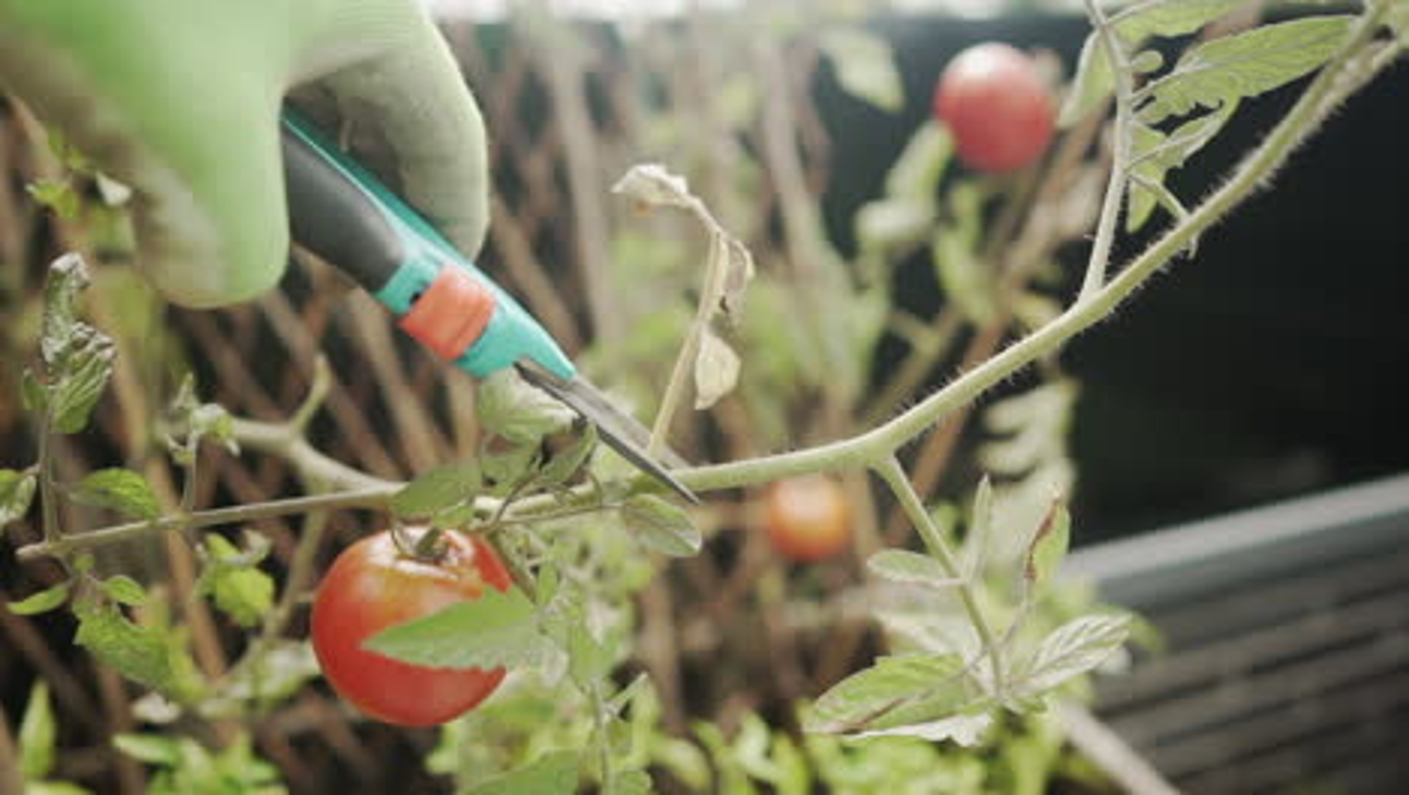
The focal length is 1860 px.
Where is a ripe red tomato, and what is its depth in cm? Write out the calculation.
Pixel: (389, 603)
Endpoints: (383, 718), (447, 534)
Span in the image = √((447 - 383)² + (718 - 534)²) = 195 px
Actual span ≈ 4.5 cm
Distance = focal length · actual span / span in the image = 1860 · 4.5 / 195 = 42.9 cm
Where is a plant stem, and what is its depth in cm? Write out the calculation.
Pixel: (943, 558)
Endpoints: (886, 459), (1001, 697)
Span in the image = √((1001 - 886)² + (697 - 459)²) = 264 px
Actual span ≈ 5.8 cm
Distance = focal length · actual span / span in the image = 1860 · 5.8 / 264 = 40.9 cm
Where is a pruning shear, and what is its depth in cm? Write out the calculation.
Pixel: (435, 284)
Endpoints: (284, 158), (696, 501)
Span in the image = √((696 - 284)² + (501 - 158)²) = 536 px
Actual span ≈ 11.6 cm
Distance = focal length · actual span / span in the image = 1860 · 11.6 / 536 = 40.3 cm
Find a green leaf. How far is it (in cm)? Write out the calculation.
Pixel: (1244, 64)
Endpoints: (1142, 109), (1353, 19)
Span in the image = √((1353 - 1142)² + (109 - 19)²) = 229 px
Actual span ≈ 5.0 cm
Distance = focal length · actual span / span in the image = 1860 · 5.0 / 229 = 40.6 cm
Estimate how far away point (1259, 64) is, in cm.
40.4
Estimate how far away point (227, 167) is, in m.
0.370
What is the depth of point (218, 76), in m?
0.367
